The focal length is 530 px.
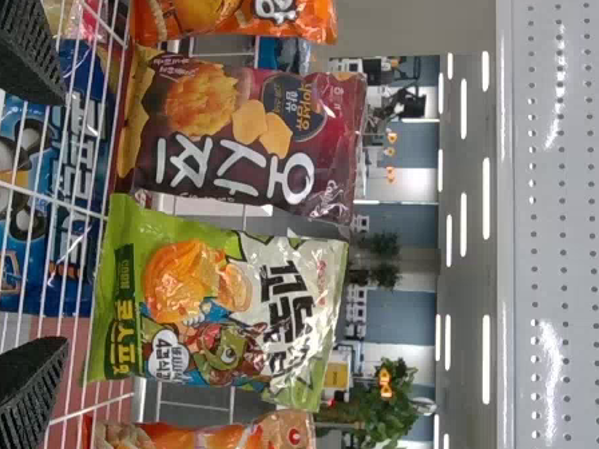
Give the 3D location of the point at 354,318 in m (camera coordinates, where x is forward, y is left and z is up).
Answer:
(7.726, -0.793, -1.369)

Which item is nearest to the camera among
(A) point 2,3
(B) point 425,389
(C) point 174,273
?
(A) point 2,3

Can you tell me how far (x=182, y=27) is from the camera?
50.6cm

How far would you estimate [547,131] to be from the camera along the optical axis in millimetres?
512

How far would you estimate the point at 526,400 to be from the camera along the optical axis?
0.477 m

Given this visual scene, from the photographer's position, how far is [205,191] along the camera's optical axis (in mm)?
488

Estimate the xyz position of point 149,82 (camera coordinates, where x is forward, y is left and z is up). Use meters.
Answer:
(0.460, 0.134, 0.127)

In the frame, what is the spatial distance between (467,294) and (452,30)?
5627 millimetres

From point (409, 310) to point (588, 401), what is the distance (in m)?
7.297

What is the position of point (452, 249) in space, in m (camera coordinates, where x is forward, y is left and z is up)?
(7.383, -2.094, -0.339)

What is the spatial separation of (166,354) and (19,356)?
1.028ft

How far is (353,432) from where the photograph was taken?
7152 millimetres

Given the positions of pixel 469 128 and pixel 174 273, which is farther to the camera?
pixel 469 128

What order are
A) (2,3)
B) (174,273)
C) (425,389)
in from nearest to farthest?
(2,3)
(174,273)
(425,389)

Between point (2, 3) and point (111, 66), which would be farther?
point (111, 66)

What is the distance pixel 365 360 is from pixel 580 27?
7.354 metres

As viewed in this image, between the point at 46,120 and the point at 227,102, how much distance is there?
6.89 inches

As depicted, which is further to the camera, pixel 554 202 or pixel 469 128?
pixel 469 128

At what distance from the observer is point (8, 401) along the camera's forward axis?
0.390ft

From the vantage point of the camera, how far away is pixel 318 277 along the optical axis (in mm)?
518

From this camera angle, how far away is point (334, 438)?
284.59 inches

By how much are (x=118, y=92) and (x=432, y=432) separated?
753.3 cm

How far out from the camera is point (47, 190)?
48.6 cm
